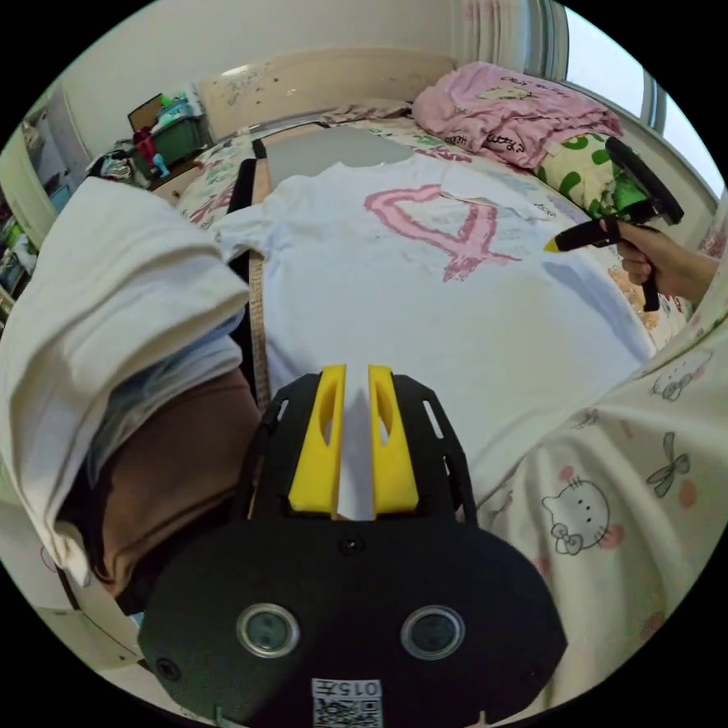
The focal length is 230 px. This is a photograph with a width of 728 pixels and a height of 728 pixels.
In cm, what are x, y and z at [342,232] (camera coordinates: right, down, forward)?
(-4.4, -27.7, 44.5)

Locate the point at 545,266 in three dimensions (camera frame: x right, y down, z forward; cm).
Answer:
(41.4, -21.9, 40.7)

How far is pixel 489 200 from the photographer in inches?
20.11

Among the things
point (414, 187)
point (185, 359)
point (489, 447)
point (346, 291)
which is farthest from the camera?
point (414, 187)

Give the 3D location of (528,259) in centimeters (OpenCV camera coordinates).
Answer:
(37.2, -23.3, 41.4)

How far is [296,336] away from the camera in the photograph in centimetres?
34.8

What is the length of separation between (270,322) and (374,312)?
0.562 ft

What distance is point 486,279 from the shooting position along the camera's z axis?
0.39 meters

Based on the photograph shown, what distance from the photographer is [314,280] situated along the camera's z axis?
39.4 centimetres

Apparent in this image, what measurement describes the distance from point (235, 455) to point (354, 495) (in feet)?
0.52

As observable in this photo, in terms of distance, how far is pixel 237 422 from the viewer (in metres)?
0.20

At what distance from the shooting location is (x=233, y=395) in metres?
0.21

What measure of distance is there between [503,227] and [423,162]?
45.6 centimetres

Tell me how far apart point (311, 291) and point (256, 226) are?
278 millimetres

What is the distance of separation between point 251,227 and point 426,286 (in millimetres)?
438

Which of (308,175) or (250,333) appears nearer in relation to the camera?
(250,333)

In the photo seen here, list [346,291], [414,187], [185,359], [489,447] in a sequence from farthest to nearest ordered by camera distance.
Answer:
1. [414,187]
2. [346,291]
3. [489,447]
4. [185,359]

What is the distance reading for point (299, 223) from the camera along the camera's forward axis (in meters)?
0.46

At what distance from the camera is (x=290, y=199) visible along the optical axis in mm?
529

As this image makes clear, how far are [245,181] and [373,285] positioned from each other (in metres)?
0.82

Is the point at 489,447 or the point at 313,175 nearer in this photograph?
the point at 489,447

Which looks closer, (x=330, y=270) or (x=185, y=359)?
(x=185, y=359)

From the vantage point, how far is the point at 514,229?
0.46m
